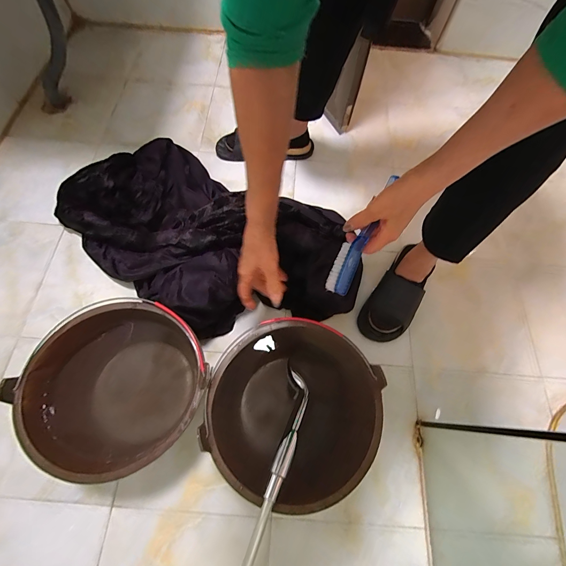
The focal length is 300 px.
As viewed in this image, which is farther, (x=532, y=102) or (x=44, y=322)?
(x=44, y=322)

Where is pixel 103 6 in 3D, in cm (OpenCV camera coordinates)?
(-64.2, -98.9, 108.2)

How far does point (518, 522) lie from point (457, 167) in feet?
2.20

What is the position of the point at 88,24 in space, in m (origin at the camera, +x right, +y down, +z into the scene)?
(-0.707, -0.938, 1.097)

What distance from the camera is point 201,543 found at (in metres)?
0.55

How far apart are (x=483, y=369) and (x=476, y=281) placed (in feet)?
0.73

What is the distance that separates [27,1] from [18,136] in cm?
35.2

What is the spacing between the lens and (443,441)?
0.62 m

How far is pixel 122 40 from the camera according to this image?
43.73 inches

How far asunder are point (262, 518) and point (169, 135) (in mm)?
976

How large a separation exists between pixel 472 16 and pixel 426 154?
0.56 meters

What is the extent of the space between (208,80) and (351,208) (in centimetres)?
68.5

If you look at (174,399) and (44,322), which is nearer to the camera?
(174,399)

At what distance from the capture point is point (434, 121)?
1020 millimetres

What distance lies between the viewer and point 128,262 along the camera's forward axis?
0.72m

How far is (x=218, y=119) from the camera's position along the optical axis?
967 mm

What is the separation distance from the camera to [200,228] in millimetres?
661

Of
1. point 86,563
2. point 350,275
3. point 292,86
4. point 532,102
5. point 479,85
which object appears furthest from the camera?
point 479,85

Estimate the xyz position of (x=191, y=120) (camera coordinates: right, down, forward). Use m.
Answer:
(-0.293, -0.519, 0.967)

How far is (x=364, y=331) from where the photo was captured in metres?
0.72

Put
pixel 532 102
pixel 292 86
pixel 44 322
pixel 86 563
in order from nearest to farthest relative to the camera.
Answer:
1. pixel 532 102
2. pixel 292 86
3. pixel 86 563
4. pixel 44 322

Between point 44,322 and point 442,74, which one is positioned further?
point 442,74

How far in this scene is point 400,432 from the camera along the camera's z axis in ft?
2.10
